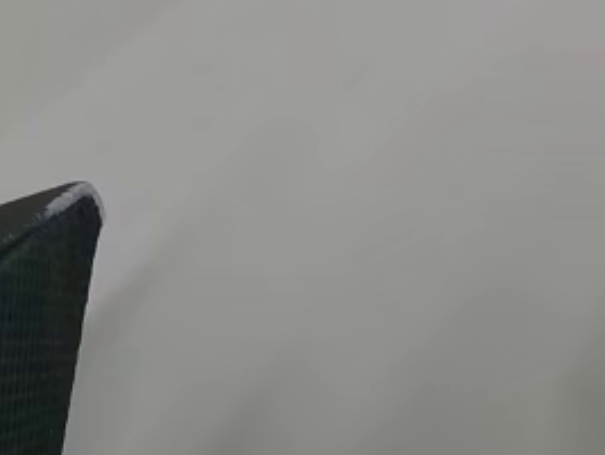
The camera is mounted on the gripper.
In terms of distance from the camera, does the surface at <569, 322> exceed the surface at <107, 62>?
No

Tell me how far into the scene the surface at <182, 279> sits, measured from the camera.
About 13.9 centimeters

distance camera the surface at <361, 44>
About 16.9 centimeters

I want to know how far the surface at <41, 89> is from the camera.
About 16.6 centimeters

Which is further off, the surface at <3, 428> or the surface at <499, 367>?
The surface at <499, 367>

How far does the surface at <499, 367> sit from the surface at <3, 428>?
About 7.4 centimeters

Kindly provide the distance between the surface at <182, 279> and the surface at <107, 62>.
About 5.3 centimeters

